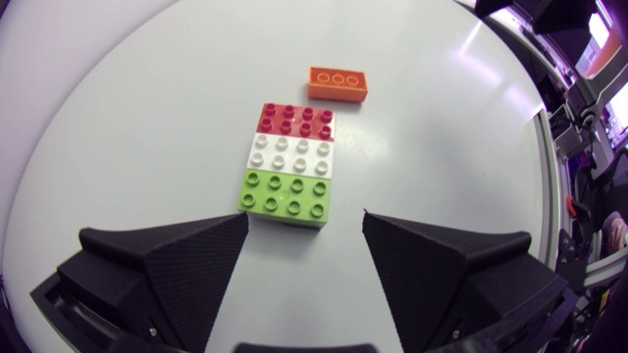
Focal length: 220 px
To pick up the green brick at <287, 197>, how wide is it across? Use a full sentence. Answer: To grasp the green brick at <287, 197>, the gripper must open about 3.3 cm.
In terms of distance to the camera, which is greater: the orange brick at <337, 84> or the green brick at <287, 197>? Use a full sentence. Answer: Between the orange brick at <337, 84> and the green brick at <287, 197>, the one lying at greater depth is the orange brick.
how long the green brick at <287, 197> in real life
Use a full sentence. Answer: The physical length of the green brick at <287, 197> comes to roughly 6.2 cm.
